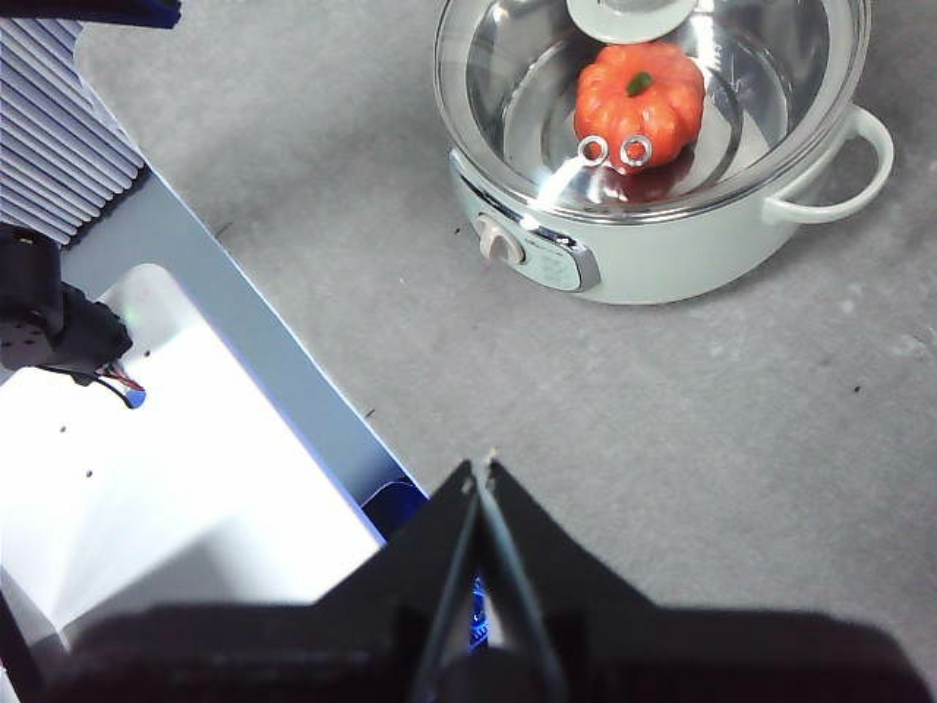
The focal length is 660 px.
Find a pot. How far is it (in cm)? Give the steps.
Position in the image: (659, 218)
Endpoints: (450, 153), (893, 153)
Apparent size = 893 - 450 = 443 px
Actual size: about 23.8 cm
Depth = focal length * actual size / apparent size = 660 * 23.8 / 443 = 35.5 cm
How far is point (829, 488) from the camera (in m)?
0.404
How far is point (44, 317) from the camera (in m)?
0.450
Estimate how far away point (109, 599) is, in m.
0.486
